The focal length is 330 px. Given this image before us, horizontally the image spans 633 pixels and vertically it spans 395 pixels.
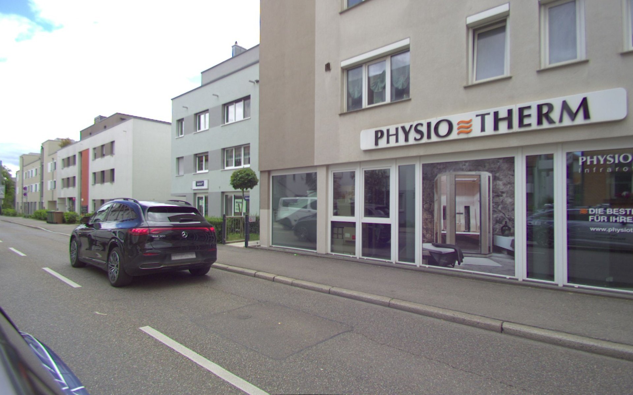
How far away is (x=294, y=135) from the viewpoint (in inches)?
398

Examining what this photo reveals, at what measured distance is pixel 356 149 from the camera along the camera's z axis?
28.3ft

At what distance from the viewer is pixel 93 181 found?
38.2 m

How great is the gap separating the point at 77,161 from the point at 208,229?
151 feet

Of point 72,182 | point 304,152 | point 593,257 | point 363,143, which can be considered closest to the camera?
point 593,257

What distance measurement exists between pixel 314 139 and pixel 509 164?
5024mm

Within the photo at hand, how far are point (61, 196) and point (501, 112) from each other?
187ft

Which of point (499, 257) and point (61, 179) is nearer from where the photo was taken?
point (499, 257)

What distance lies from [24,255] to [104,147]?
30.1m

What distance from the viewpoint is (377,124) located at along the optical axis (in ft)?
27.0

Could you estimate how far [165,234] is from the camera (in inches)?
202

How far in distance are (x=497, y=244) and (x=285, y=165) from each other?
6.18 m

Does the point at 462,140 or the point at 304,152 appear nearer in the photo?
the point at 462,140

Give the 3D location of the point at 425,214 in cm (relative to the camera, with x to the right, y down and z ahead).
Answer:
(263, 40, 757)

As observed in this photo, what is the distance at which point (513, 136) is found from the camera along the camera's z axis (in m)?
6.27

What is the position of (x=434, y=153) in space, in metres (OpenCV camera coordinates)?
(2.77, -0.94, 7.45)

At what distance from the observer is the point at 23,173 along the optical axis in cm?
7024

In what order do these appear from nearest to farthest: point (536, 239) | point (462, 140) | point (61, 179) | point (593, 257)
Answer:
point (593, 257)
point (536, 239)
point (462, 140)
point (61, 179)

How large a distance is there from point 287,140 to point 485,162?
5.70 metres

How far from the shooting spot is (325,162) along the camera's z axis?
930 centimetres

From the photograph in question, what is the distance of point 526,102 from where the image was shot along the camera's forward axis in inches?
239

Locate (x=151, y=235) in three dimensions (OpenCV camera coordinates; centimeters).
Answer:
(-263, 63, 541)

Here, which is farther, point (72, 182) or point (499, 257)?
point (72, 182)
